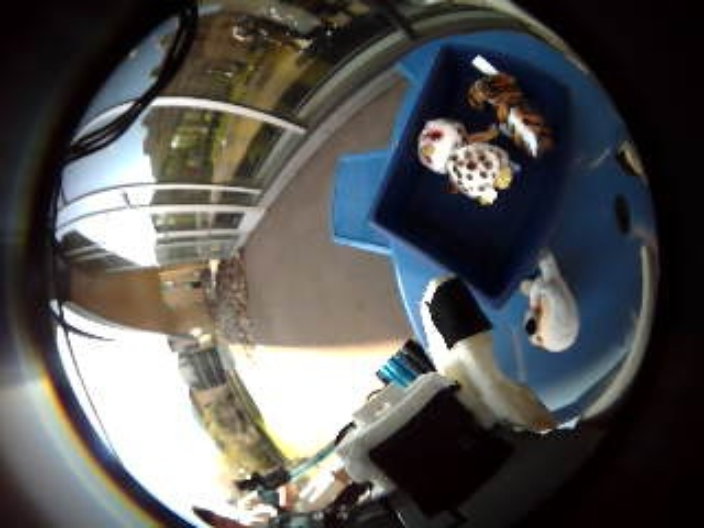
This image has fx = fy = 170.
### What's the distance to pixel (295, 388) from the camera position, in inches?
99.7 inches

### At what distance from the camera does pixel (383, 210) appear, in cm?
27.0 centimetres

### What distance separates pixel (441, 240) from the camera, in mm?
278 millimetres

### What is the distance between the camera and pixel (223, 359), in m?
5.378 metres

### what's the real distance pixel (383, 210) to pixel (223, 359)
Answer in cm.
873.1 centimetres

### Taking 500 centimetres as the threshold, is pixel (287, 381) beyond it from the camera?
No

